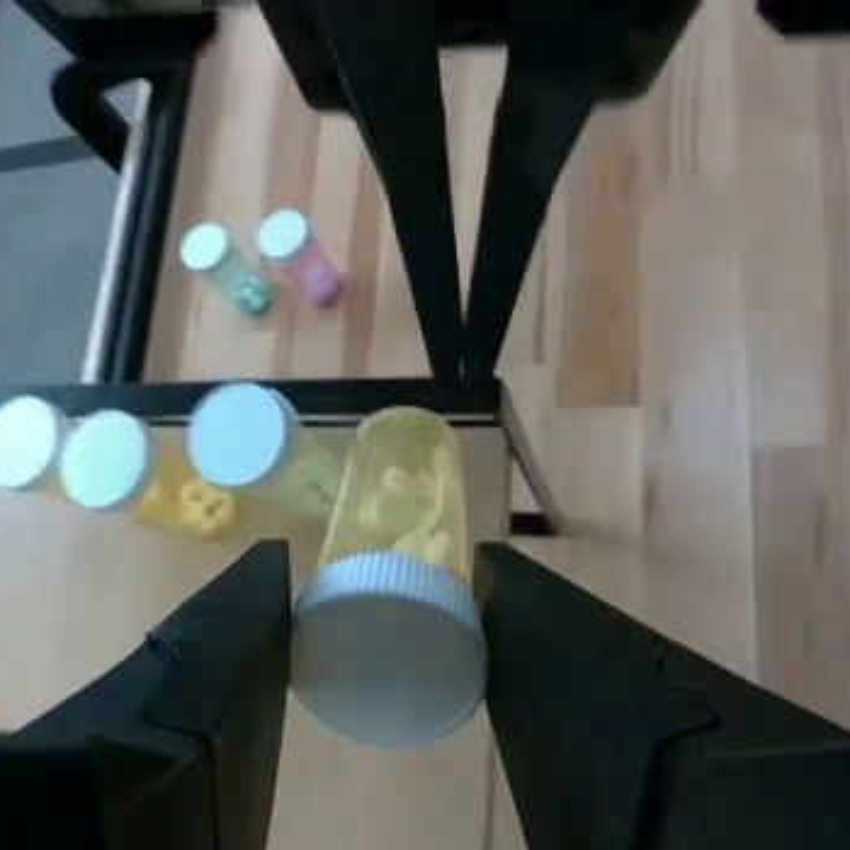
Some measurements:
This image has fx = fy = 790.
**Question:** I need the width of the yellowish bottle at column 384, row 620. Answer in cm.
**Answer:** 1.9

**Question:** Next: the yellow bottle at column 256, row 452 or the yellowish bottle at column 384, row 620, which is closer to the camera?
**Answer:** yellowish bottle

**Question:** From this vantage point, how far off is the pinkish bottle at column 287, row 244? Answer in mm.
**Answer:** 384

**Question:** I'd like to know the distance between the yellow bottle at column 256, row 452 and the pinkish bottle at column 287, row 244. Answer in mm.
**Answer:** 220

